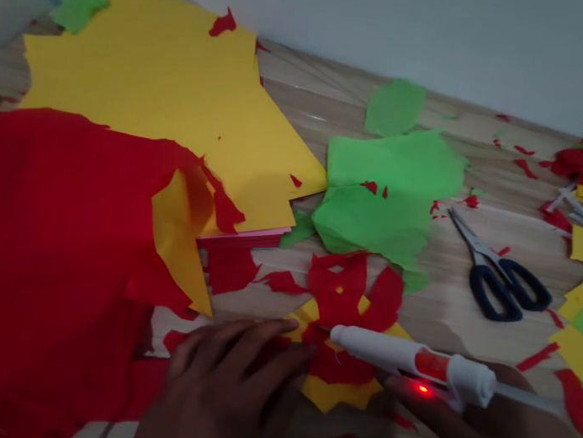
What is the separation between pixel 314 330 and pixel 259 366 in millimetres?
62

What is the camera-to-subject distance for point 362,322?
22.6 centimetres

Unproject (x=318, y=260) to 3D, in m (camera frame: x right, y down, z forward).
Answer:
(0.026, 0.053, 0.245)

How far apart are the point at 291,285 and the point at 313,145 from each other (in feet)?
0.711

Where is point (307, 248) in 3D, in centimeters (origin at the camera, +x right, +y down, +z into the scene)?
(1.6, 4.0, 26.1)

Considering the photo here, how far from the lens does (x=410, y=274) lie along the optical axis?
0.837 ft

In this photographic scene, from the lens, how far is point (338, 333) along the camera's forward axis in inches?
7.43

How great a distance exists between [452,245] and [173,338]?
30.7 cm

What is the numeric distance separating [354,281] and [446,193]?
0.185m

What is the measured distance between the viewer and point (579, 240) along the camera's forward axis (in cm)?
32.2

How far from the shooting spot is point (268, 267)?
0.802 ft

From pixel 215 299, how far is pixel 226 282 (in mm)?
21

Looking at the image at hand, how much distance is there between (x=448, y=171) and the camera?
31.6cm

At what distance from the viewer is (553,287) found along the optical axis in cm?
29.0

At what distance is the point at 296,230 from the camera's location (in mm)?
262

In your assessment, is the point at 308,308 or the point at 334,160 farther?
the point at 334,160

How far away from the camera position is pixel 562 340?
261 mm

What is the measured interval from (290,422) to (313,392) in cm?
3.0

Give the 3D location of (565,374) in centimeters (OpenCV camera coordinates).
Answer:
(28.2, 21.1, 24.4)
